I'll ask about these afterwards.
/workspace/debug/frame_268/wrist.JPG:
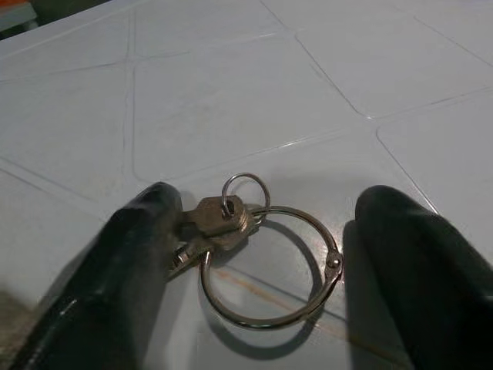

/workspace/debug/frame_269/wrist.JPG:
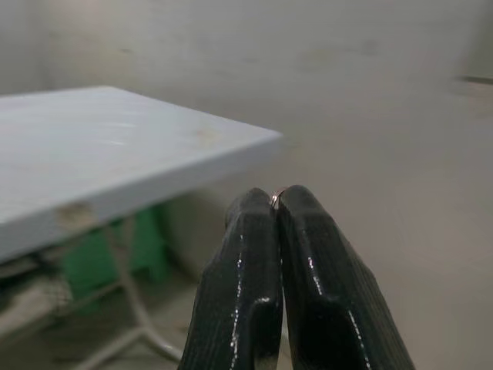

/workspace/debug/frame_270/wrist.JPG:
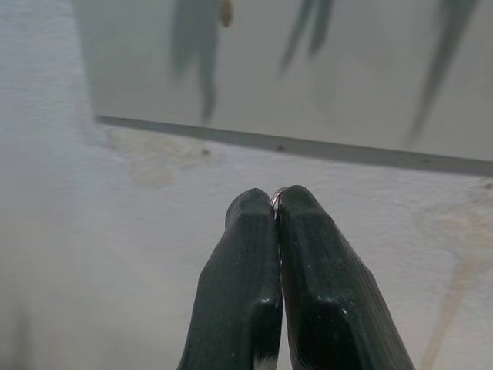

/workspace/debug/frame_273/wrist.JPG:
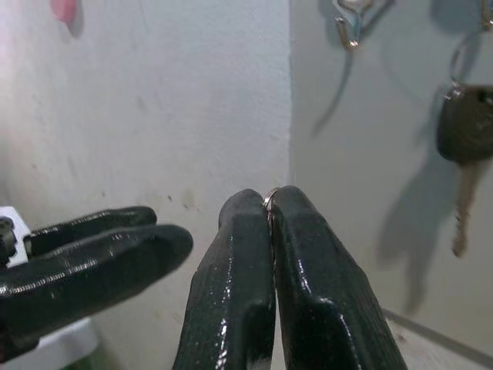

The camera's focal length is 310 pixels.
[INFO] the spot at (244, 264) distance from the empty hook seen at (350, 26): 155 mm
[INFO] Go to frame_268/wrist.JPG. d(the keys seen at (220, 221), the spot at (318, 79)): 121 mm
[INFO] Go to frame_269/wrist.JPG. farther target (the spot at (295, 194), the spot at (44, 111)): the spot at (44, 111)
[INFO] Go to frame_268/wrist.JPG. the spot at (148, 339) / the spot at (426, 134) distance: 141 mm
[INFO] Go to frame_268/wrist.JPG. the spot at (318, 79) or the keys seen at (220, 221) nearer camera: the keys seen at (220, 221)
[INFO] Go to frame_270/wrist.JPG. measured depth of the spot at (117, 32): 184 mm
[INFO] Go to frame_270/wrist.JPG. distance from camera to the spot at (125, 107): 209 mm
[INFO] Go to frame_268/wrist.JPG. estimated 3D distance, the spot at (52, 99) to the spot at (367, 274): 177 mm
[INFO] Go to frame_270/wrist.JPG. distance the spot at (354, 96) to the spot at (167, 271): 212 mm
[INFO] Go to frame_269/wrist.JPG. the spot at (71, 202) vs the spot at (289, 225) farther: the spot at (71, 202)
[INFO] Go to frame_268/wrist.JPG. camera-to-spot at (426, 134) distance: 144 mm
